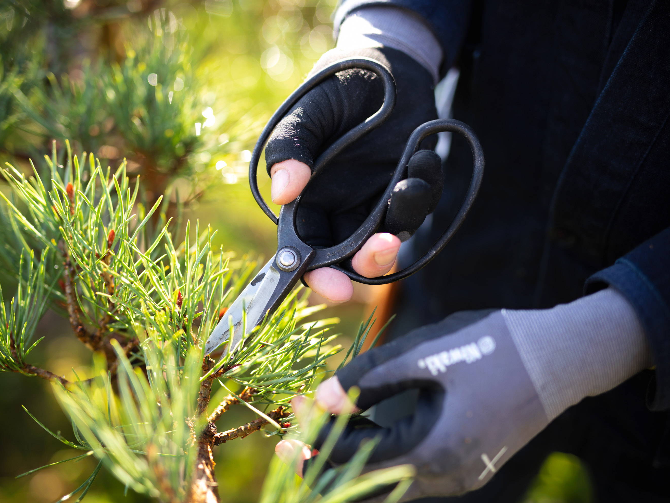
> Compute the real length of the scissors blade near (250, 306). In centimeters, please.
around 5.6cm
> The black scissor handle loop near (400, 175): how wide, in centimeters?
around 4.3cm
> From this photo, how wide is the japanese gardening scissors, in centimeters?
around 10.6cm
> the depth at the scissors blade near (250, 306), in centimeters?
around 28.4cm
